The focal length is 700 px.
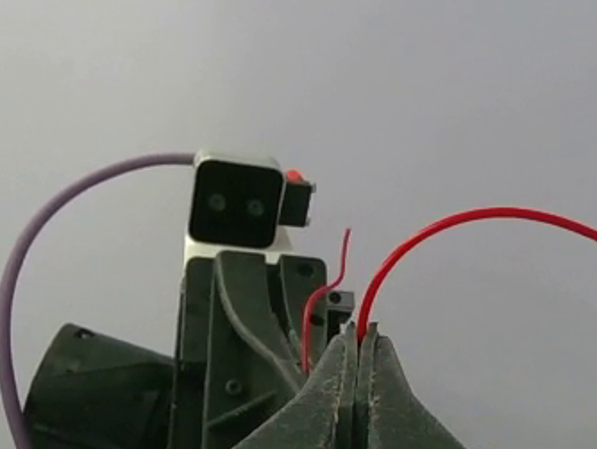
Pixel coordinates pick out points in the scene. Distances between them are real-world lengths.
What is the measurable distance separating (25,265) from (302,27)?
33.7 cm

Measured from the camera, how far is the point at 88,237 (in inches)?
26.74

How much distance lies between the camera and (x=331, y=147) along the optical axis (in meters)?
0.678

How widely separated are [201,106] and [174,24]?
0.076 meters

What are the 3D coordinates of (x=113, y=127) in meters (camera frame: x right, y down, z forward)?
(-0.166, -0.087, 0.671)

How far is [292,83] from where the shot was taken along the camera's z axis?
26.45 inches

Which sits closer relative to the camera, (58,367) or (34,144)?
(58,367)

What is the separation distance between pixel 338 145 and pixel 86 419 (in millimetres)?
403

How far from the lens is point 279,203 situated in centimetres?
33.8

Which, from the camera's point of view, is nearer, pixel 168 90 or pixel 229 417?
pixel 229 417

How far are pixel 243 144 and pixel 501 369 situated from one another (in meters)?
0.344

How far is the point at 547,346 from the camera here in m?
0.701

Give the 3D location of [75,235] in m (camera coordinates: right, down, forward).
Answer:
(-0.202, 0.011, 0.679)

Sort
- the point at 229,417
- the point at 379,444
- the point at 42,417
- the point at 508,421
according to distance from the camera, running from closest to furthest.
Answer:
the point at 379,444 → the point at 229,417 → the point at 42,417 → the point at 508,421

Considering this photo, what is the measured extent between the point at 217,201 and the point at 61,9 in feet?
1.347

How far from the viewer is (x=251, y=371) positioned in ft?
0.899

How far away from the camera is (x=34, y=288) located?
68.3cm

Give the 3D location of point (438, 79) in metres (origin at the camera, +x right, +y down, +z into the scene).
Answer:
(0.137, -0.140, 0.675)

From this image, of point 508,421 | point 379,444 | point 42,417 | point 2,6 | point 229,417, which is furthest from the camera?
point 508,421

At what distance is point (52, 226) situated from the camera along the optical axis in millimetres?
677

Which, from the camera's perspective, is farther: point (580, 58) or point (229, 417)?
point (580, 58)

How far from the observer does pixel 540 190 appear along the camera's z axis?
2.254ft

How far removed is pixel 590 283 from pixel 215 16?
45.4cm
